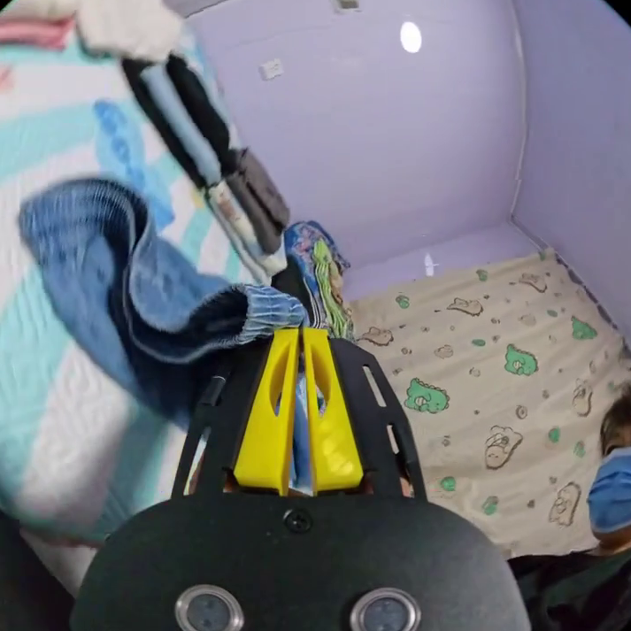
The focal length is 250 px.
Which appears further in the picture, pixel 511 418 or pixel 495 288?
pixel 495 288

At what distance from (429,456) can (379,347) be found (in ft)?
2.60

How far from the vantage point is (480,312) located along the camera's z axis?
1616 millimetres

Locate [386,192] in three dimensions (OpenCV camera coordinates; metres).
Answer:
(0.599, -1.036, 1.912)

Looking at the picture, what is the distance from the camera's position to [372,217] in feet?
6.75

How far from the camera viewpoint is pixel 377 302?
1970 mm

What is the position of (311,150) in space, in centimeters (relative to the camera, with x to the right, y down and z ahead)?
(-1.6, -119.7, 158.9)

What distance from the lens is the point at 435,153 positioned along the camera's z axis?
1.70 meters

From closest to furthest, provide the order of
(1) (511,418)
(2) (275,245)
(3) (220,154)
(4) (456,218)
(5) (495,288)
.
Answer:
1. (3) (220,154)
2. (2) (275,245)
3. (1) (511,418)
4. (5) (495,288)
5. (4) (456,218)

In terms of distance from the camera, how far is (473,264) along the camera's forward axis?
1992 mm

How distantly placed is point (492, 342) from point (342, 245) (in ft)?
4.78

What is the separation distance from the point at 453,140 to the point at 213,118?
204.8 cm

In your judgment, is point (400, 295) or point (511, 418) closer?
point (511, 418)

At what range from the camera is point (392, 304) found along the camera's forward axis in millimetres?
1901

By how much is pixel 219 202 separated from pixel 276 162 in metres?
1.26

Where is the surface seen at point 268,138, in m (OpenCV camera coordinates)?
(-0.313, -1.236, 1.465)

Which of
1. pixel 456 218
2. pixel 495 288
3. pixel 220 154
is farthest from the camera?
pixel 456 218

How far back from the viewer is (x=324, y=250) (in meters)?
1.83

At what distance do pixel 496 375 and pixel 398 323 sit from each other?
789 millimetres

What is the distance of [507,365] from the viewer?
1361 millimetres

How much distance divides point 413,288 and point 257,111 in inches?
69.10

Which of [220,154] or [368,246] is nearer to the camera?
[220,154]

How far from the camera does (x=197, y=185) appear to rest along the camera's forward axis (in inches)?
22.04
